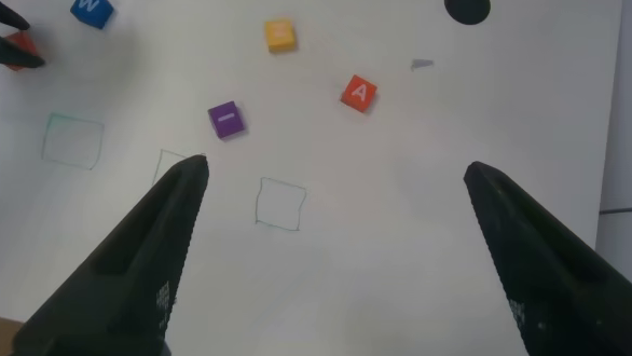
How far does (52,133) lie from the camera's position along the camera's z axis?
0.362 meters

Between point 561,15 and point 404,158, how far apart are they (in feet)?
0.928

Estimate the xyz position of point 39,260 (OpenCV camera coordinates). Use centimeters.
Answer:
(-27.8, 8.3, 34.1)

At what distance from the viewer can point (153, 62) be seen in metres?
0.385

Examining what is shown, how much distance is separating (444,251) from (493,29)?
0.915ft

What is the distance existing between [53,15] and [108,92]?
0.110m

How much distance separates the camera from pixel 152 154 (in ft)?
1.211

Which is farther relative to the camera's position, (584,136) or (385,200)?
(584,136)

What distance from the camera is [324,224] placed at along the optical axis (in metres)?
0.376

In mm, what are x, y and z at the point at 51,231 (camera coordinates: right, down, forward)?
(-269, 54, 346)

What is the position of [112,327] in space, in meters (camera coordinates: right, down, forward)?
(-0.041, 0.030, 0.068)

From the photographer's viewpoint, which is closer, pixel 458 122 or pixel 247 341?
pixel 247 341

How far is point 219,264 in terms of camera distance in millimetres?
359

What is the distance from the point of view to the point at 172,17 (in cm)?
39.5

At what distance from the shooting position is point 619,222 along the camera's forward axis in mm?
405

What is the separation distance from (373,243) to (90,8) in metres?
0.396

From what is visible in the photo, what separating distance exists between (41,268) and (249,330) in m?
0.218

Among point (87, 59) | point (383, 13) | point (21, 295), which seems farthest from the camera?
point (383, 13)

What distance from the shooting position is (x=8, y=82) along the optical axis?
0.366 metres

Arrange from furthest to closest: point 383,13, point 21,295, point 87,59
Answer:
point 383,13
point 87,59
point 21,295

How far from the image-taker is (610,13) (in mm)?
456

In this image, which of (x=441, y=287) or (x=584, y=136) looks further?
(x=584, y=136)

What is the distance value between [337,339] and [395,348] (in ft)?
0.205
